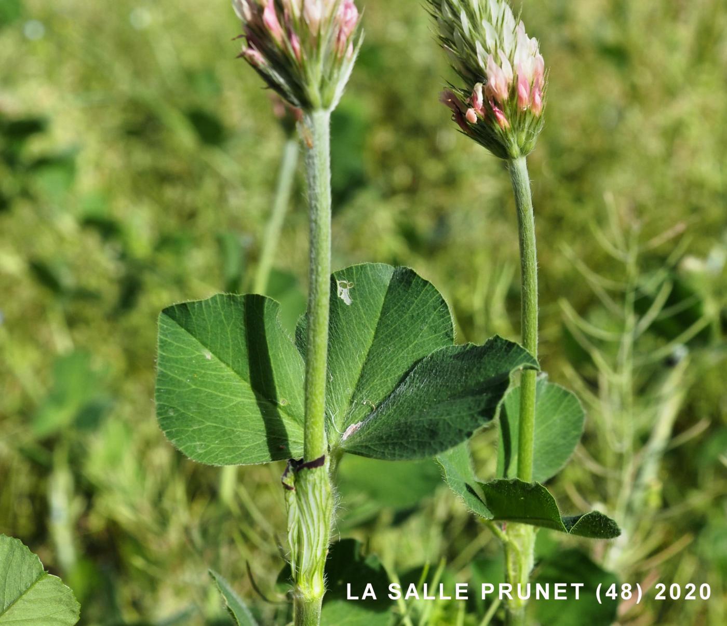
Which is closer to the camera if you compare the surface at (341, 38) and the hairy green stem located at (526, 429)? The surface at (341, 38).
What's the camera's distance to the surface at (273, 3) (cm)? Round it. The camera is 15cm from the surface at (273, 3).
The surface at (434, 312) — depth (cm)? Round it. It's roughly 18cm from the lens.
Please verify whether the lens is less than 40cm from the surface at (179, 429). Yes.
